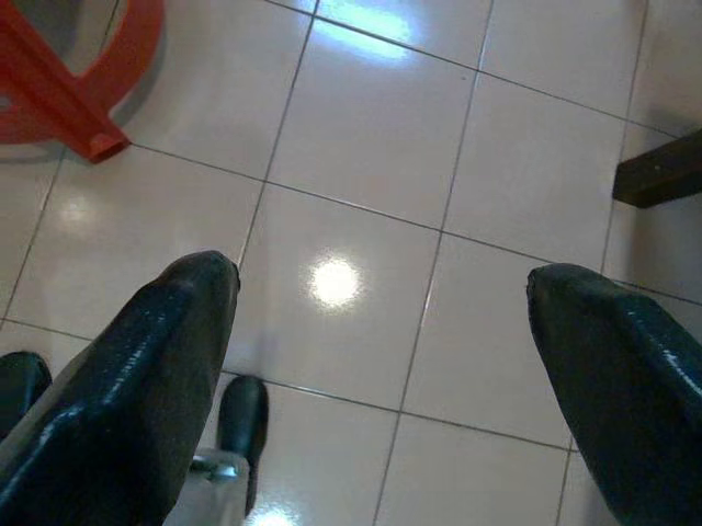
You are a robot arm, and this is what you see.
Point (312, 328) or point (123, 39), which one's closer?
Pretty sure it's point (123, 39).

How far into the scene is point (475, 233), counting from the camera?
Somewhere near 72.7 cm.

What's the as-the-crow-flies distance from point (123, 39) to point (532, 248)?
Just about 66.4 cm.

